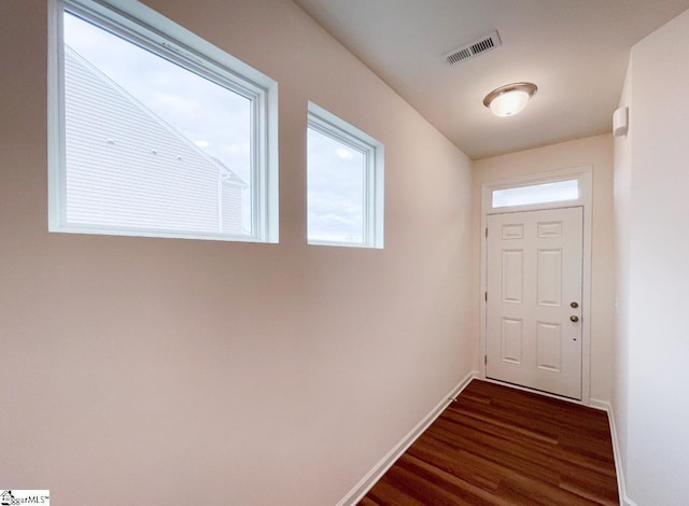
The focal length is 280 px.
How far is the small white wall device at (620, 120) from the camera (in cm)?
180.4
